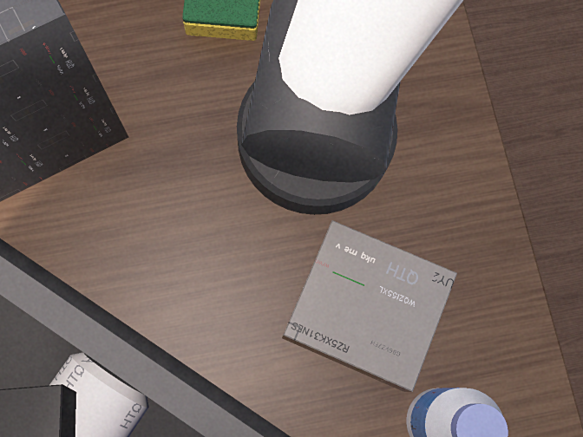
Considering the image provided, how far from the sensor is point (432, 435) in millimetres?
451

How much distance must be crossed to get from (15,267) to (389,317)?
27.2cm

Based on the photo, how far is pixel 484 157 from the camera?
22.47 inches

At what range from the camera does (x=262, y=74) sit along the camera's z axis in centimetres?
44.0

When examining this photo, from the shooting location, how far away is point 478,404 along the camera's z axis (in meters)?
0.428

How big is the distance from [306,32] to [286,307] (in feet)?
0.784

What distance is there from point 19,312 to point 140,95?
189 mm

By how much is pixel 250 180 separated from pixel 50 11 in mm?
221

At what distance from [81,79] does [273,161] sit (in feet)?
0.429

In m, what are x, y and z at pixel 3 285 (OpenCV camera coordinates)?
(-0.126, 0.029, 0.314)

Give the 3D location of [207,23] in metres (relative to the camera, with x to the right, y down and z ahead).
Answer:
(-0.065, -0.151, 0.561)

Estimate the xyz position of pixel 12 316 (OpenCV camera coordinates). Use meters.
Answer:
(-0.204, 0.072, 0.523)

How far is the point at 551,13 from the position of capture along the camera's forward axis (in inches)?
60.15

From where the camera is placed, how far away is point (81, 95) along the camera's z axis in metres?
0.462

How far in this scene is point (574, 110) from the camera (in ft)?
4.856

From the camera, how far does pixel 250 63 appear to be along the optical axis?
58.0 cm

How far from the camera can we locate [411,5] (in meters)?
0.292

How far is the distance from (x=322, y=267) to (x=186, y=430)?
15.0 cm
